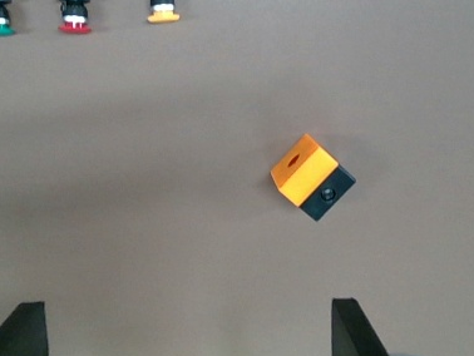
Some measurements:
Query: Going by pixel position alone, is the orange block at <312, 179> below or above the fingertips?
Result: Above
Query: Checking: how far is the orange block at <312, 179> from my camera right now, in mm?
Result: 580 millimeters
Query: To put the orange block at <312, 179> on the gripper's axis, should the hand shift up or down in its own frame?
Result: Down
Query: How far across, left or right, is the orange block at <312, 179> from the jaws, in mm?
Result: Right by 124 millimeters
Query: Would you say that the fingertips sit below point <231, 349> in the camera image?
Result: No
